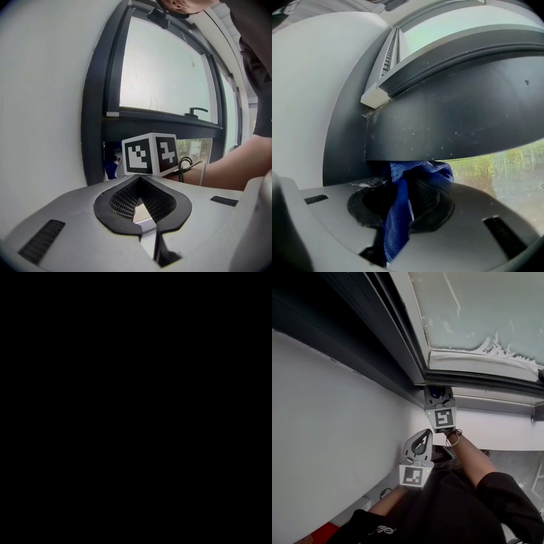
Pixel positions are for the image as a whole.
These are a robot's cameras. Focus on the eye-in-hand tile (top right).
Need depth of the dark rail at pixel (462,112) from the camera. Give it in centimeters. Reply in plain English. Answer: The depth is 4.0 centimetres.
Which one's nearer, the spot at pixel (359,95) or the spot at pixel (403,113)? Reply in plain English. Answer: Looks like the spot at pixel (403,113).
farther from camera: the spot at pixel (358,121) or the spot at pixel (409,77)? Reply in plain English. Answer: The spot at pixel (358,121), I'd say.
How far off is the spot at pixel (339,165) from whoever took this picture, in centimeters? Reply in plain English. Answer: Its depth is about 6.5 centimetres.
Estimate how far from the lens the spot at pixel (345,165) is. Give it in centimeters. Reply in plain English. Answer: Roughly 6.9 centimetres.
Judge whether the spot at pixel (353,98) lies more than 4 centimetres away from the camera. Yes or no? Answer: yes
I'd like to know the distance between the spot at pixel (353,98) and the spot at pixel (358,121). Give it in centimeters. Reply in plain English. Answer: About 3.3 centimetres.
